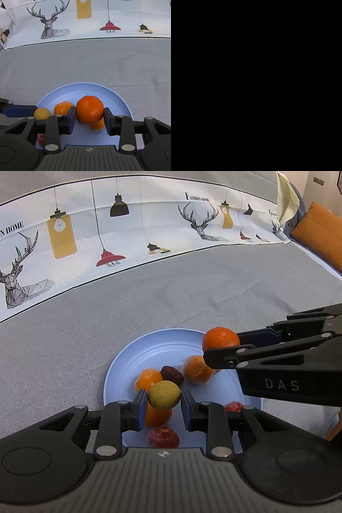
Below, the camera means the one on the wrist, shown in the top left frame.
Operator: Tell me the distance from the camera to the surface at (165, 32).
Robot: 402 mm
Operator: Give the depth of the orange near (89, 109) relative to the camera.
Robot: 136 mm
Operator: distance camera the surface at (76, 55)
Robot: 375 mm
